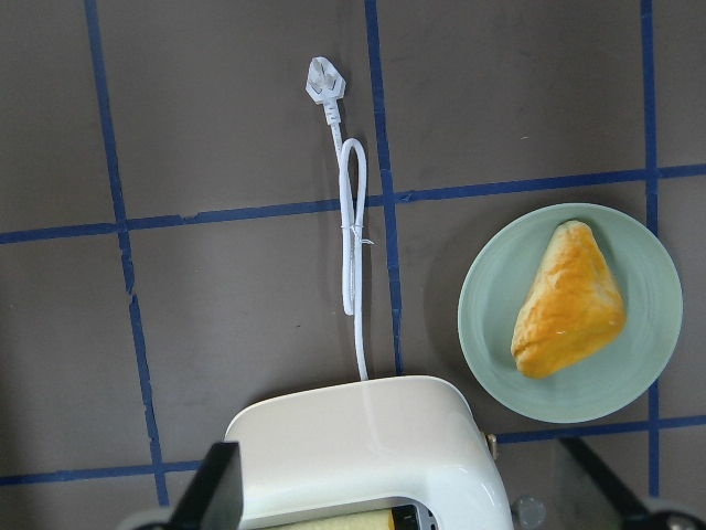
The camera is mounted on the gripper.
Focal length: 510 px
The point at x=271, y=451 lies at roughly 38 cm from the camera.
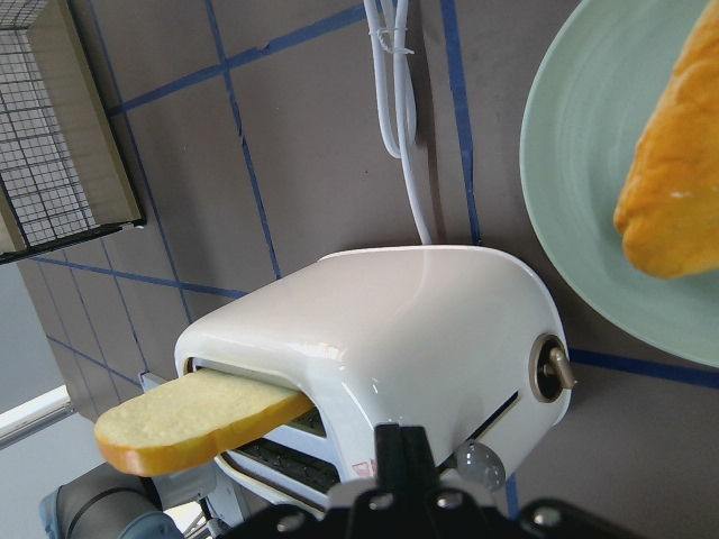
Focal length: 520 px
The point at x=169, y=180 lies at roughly 63 cm from the camera.
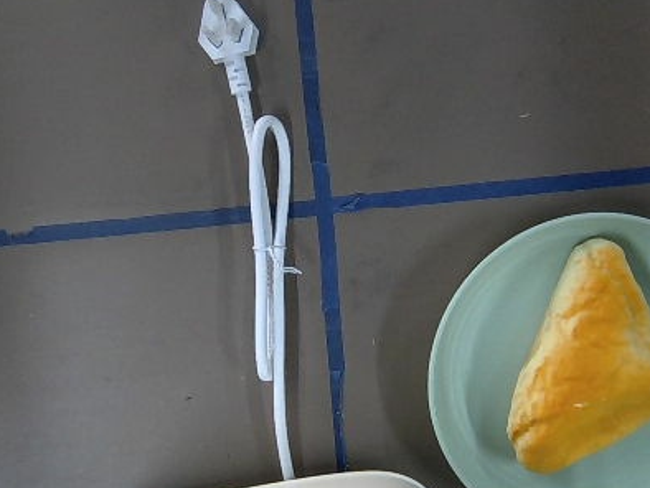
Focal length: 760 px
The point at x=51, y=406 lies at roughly 46 cm from the camera.
